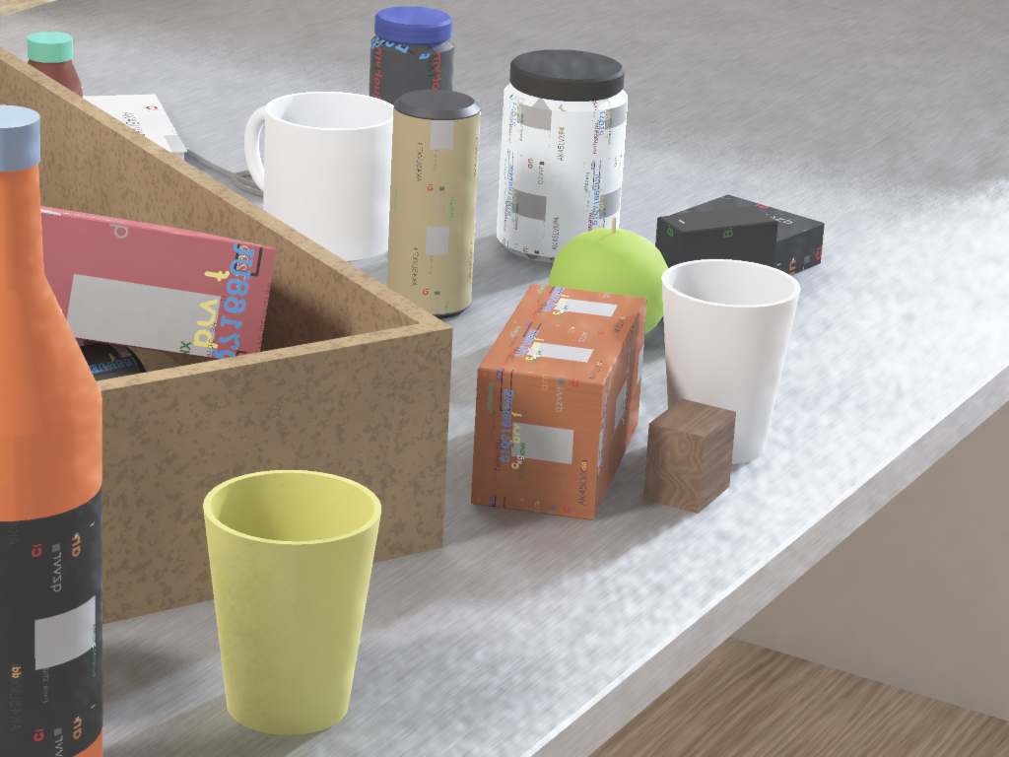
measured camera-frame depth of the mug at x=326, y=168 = 180cm
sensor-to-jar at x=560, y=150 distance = 180cm
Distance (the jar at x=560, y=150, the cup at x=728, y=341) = 33cm
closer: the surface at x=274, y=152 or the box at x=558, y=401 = The box at x=558, y=401
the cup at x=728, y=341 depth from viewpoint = 151cm
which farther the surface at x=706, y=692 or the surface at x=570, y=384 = The surface at x=706, y=692
